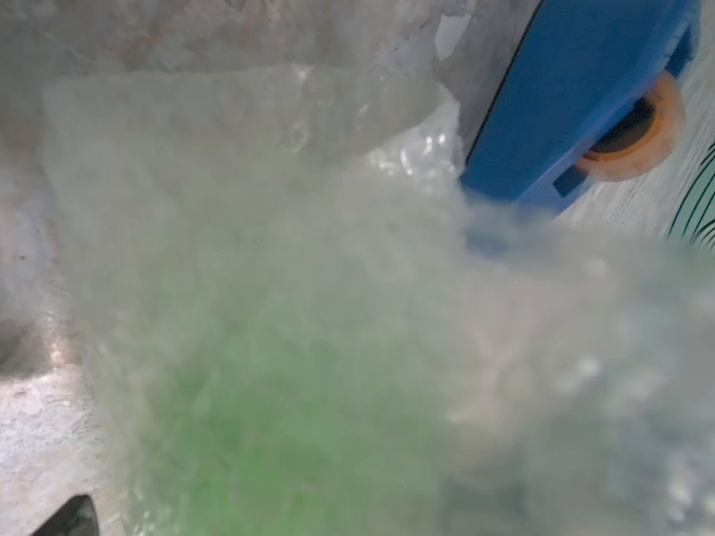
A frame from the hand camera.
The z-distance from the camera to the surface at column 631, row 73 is 173mm.
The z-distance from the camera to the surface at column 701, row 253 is 648mm.
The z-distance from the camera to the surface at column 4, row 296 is 81mm.
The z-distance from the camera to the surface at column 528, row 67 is 189mm.
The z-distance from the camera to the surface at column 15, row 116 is 71mm.
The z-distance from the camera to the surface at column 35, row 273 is 84mm.
